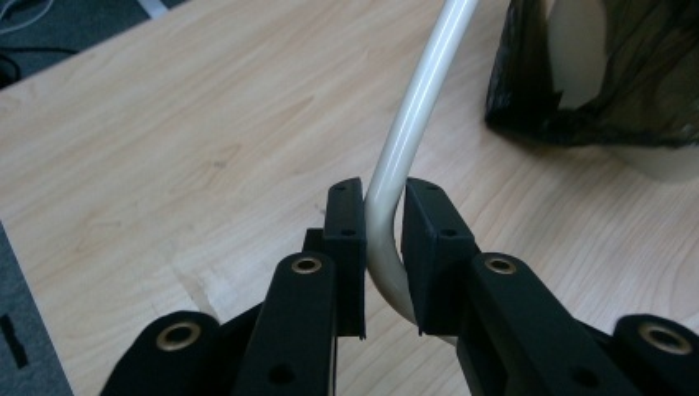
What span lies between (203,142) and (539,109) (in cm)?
25.2

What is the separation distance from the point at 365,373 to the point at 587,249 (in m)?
0.159

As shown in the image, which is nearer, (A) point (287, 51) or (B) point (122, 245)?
(B) point (122, 245)

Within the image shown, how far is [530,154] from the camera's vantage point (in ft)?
0.859

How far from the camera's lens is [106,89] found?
31.2cm

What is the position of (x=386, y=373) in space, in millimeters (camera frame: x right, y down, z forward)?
(20, 96, 196)

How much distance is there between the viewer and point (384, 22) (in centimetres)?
33.9

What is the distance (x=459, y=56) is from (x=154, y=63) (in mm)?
275

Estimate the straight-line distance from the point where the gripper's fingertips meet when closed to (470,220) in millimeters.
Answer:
144

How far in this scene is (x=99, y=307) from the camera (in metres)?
0.220

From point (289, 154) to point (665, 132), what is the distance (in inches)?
8.86

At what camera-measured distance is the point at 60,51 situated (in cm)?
128.3

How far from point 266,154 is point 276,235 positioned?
0.222ft

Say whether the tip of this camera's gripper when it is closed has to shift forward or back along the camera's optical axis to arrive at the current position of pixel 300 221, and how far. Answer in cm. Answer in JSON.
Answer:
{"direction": "forward", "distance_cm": 12.9}

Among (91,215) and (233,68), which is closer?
(91,215)

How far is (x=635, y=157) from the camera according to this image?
0.246 metres

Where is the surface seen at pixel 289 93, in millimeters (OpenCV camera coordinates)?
(-51, -88, 300)

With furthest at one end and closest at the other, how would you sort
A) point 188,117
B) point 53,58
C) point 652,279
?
point 53,58
point 188,117
point 652,279

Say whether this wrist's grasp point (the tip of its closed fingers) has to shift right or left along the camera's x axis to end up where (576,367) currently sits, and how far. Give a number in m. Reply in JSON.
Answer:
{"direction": "right", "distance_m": 0.021}

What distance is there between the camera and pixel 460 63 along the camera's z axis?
0.309 metres

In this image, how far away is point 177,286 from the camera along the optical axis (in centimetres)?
22.4

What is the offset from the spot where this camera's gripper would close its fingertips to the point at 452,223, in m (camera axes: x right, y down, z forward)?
(0.014, -0.002, -0.032)

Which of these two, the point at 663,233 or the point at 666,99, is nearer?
the point at 666,99

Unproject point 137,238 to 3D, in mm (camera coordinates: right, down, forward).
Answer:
(-144, 27, 242)

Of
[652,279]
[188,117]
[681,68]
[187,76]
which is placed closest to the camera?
[681,68]

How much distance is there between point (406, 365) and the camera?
0.650ft

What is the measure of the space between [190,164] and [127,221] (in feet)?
0.192
